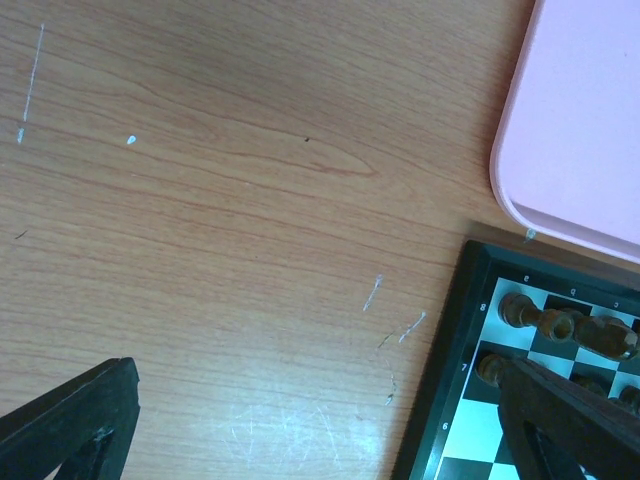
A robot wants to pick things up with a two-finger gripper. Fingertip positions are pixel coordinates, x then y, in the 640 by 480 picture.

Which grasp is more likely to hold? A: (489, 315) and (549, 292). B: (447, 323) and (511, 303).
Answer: A

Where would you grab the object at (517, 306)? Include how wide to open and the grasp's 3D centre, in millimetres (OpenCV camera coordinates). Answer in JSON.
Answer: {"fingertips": [[505, 347], [535, 275]], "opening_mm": 38, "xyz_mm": [100, 34, 189]}

